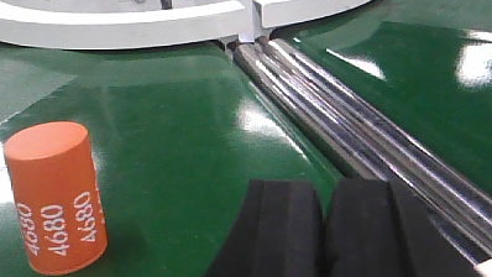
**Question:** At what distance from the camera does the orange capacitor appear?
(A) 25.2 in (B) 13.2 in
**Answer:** B

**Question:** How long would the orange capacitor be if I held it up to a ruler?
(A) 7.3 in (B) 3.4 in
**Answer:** B

